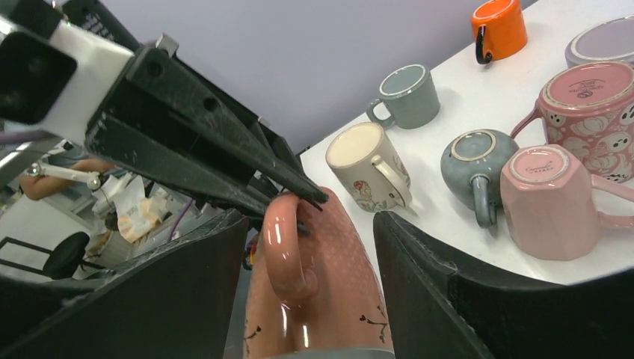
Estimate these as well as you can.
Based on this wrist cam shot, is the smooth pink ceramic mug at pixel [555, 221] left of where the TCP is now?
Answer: no
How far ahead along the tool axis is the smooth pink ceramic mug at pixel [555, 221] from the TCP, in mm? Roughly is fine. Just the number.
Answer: 83
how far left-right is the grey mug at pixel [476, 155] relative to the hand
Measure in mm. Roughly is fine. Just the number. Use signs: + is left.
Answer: -197
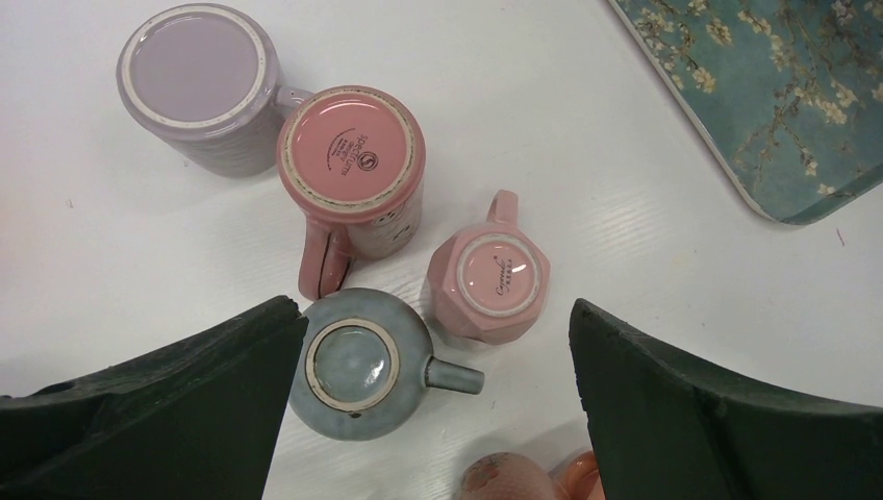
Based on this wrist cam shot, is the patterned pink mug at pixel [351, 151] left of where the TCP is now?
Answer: yes
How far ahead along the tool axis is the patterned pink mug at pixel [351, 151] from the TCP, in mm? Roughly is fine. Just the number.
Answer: 129
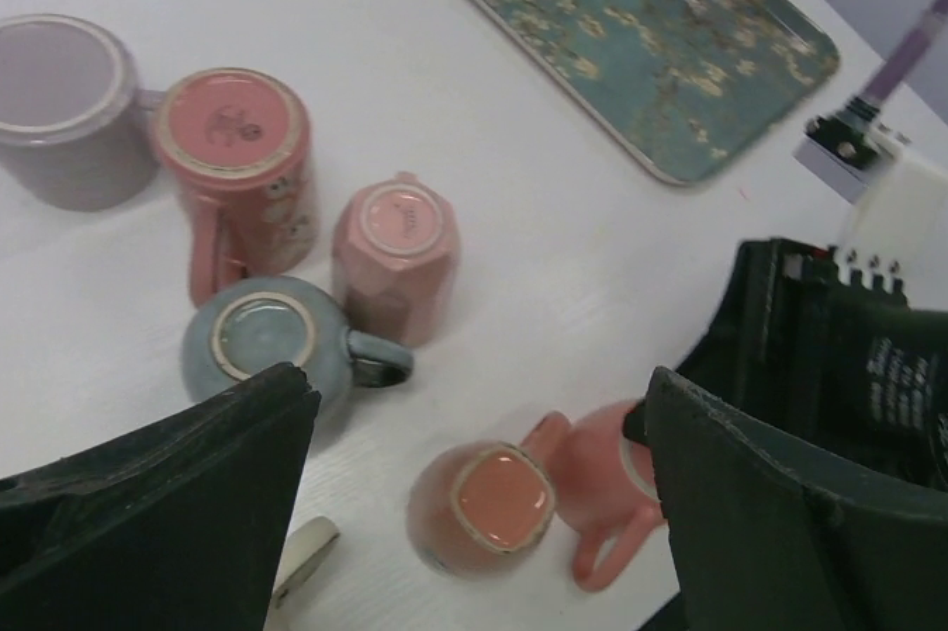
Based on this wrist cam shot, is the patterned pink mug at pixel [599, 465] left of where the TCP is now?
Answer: no
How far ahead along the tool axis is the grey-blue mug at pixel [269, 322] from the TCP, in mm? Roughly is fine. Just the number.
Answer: 119
